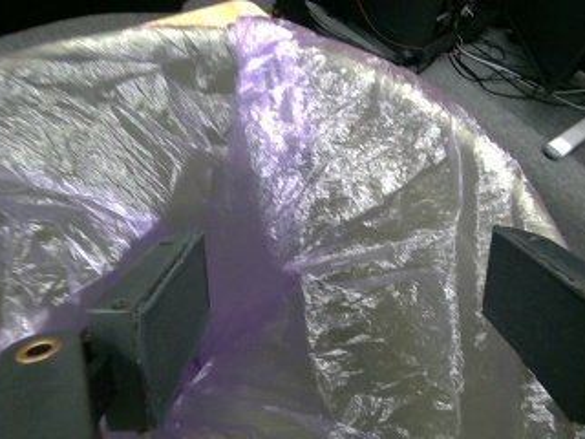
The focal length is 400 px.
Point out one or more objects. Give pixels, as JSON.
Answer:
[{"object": "crinkled bag", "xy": [328, 211]}]

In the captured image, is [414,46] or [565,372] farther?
[414,46]

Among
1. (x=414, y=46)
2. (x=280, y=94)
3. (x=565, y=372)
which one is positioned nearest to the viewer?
(x=565, y=372)

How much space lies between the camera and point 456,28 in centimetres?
155.8

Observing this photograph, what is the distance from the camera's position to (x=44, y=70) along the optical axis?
134 millimetres

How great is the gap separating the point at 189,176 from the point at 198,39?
0.060 metres

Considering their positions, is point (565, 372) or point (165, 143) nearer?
point (565, 372)

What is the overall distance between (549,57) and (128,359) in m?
1.783

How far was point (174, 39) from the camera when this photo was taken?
6.14 inches

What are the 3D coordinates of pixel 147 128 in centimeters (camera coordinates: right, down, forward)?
(-4.9, -3.1, 13.7)

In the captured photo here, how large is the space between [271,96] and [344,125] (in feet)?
0.097

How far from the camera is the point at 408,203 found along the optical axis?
137 millimetres

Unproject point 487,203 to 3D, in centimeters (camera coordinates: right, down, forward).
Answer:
(6.6, -0.5, 13.1)

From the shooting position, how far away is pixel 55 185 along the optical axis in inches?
4.72

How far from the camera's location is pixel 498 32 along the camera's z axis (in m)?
1.787

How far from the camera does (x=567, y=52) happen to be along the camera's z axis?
1.331 metres

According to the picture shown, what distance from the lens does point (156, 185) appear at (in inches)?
5.17

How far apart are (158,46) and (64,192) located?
6.8 cm
